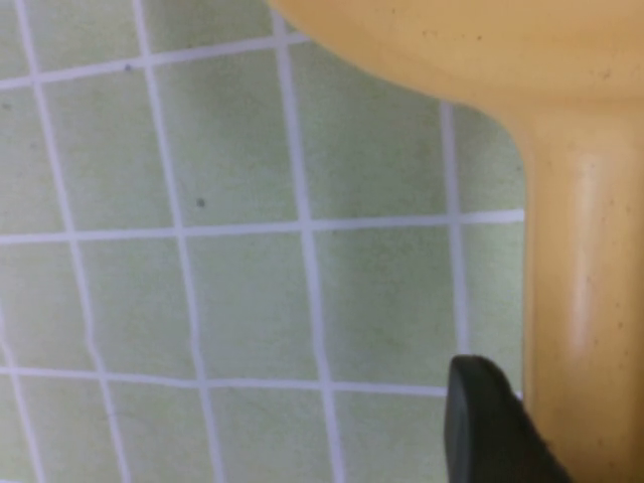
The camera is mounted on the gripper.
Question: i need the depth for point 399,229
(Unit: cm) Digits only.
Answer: 16.5

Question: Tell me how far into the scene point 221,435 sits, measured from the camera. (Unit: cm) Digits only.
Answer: 19.9

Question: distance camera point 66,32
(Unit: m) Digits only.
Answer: 0.188

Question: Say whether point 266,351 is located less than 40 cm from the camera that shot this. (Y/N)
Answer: Y.

